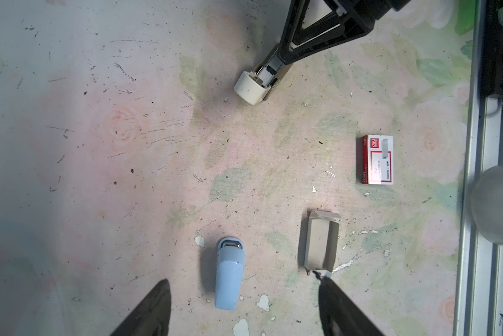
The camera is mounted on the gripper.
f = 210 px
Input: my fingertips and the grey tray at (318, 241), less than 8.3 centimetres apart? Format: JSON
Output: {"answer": false}
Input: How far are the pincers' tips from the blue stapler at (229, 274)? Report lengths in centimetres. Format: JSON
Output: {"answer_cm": 10.9}
